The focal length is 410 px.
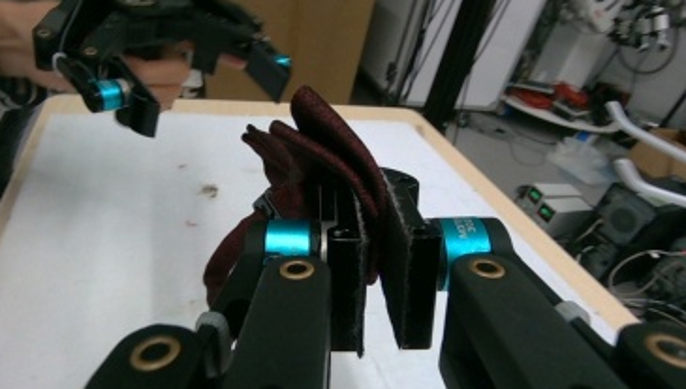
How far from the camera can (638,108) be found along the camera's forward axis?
3046 millimetres

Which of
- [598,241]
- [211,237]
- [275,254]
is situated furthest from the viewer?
[598,241]

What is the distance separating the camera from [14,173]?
37.9cm

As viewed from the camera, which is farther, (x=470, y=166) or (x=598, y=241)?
(x=598, y=241)

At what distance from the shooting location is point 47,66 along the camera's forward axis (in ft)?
0.64

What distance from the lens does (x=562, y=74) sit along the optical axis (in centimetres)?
292.7

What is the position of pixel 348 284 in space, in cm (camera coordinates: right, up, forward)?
(0.1, -1.9, 8.4)

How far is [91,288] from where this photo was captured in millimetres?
297

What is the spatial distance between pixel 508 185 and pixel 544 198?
15.39 inches

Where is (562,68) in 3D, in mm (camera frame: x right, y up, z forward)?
(1530, 880, 2901)

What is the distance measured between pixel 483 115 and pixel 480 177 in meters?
2.44

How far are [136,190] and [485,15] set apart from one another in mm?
1264

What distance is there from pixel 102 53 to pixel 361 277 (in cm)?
19.0

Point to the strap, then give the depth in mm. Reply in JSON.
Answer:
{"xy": [329, 164], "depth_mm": 100}

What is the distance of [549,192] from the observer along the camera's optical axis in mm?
1773

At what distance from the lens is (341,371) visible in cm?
29.2

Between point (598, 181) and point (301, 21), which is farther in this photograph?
point (598, 181)

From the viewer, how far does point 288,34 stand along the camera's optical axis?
1.89 metres
